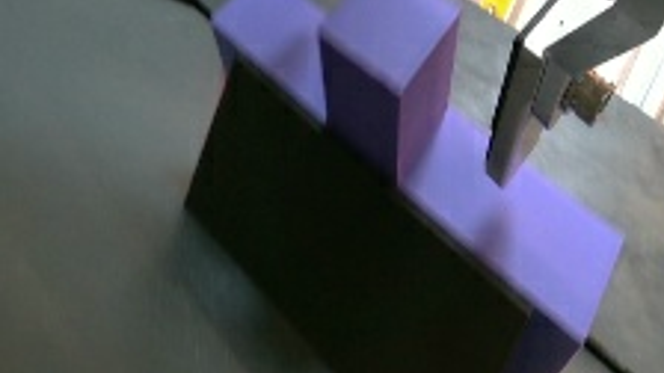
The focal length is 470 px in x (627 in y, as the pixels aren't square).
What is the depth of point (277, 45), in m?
0.176
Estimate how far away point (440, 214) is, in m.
0.143
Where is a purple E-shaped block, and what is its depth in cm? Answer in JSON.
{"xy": [389, 51], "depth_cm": 12.7}
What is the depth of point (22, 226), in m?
0.123
